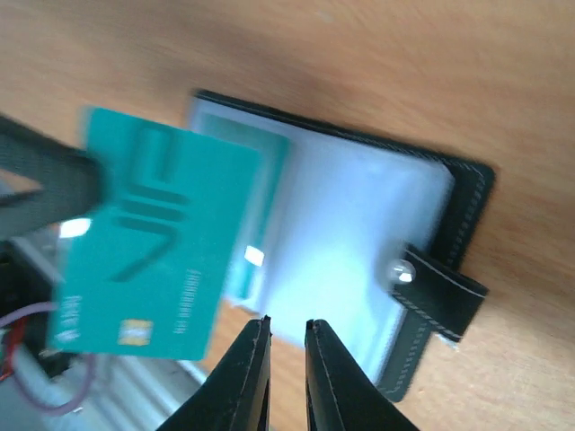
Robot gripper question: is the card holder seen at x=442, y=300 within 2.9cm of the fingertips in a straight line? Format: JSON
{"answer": false}
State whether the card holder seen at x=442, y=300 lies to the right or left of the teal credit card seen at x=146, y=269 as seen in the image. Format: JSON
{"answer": "right"}
